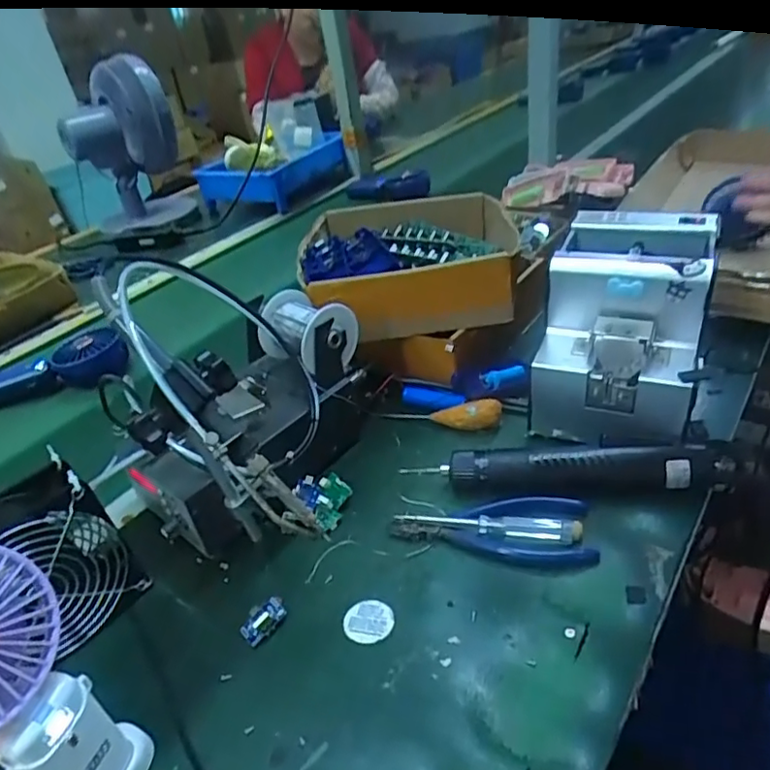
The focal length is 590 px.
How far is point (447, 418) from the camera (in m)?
0.556
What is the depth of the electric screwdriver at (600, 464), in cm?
47.4
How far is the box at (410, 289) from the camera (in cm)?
64.6
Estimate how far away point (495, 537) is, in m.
0.443
